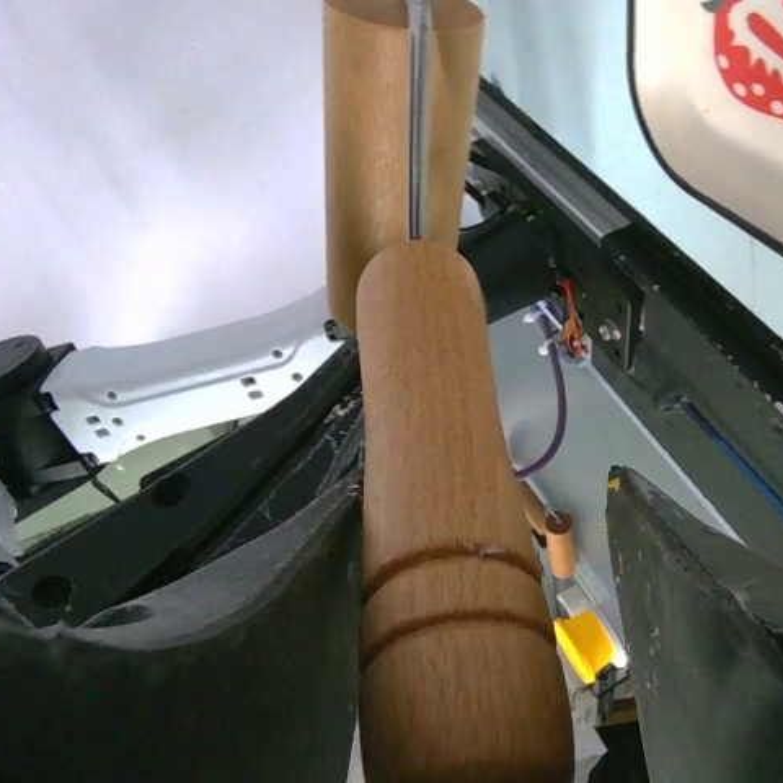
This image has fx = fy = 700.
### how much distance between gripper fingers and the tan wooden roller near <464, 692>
6.1cm.

